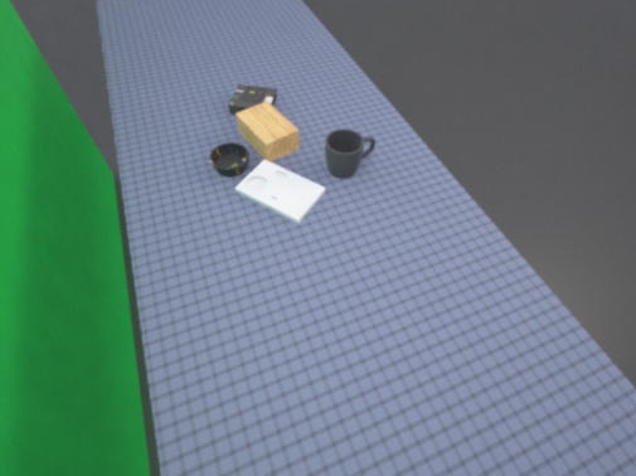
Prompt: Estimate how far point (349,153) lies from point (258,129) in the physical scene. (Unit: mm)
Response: 199

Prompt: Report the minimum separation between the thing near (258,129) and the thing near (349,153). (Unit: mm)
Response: 69

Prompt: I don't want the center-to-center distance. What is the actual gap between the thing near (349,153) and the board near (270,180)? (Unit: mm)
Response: 41

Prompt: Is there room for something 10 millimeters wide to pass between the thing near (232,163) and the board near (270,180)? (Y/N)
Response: Y

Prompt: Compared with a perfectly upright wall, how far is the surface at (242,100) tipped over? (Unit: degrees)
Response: 89

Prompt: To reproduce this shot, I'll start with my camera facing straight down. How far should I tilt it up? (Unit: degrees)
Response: 36

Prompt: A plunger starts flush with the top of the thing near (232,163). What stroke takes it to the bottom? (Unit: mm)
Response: 23

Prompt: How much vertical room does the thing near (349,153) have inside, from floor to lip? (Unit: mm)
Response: 66

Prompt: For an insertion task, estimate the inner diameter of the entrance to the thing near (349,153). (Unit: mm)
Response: 66

